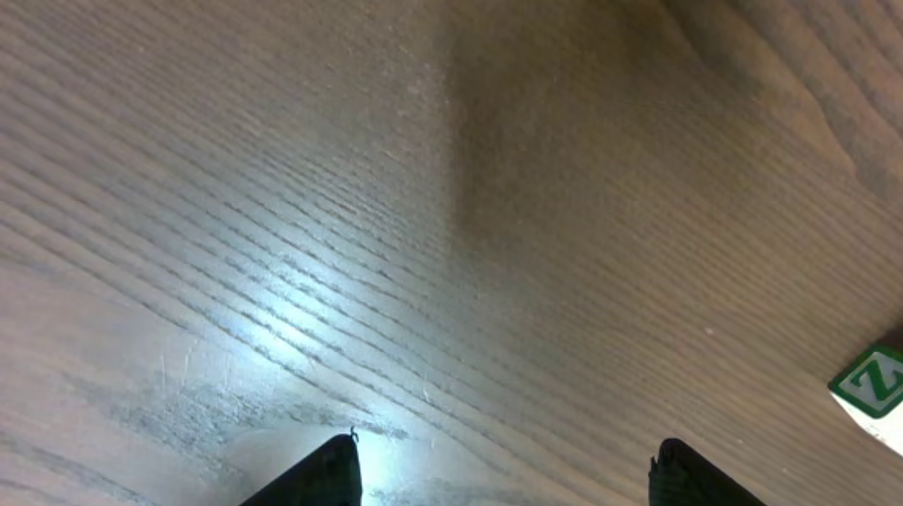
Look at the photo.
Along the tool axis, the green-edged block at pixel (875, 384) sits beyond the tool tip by 4.1 inches.
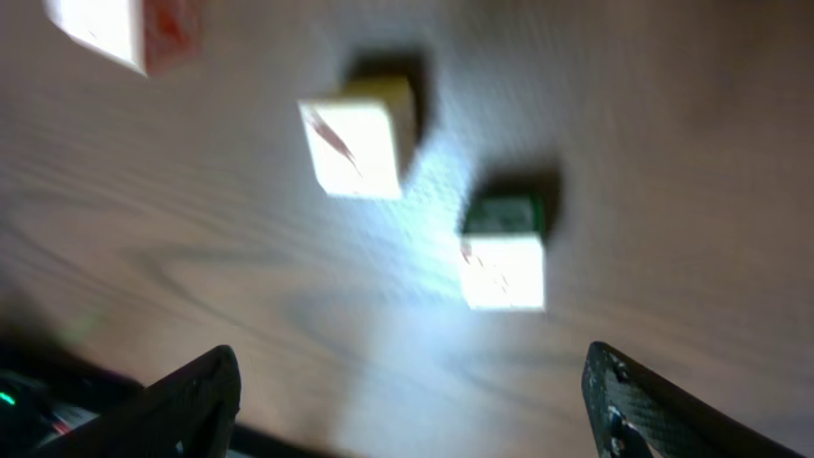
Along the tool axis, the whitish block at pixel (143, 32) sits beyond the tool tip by 3.0 inches.
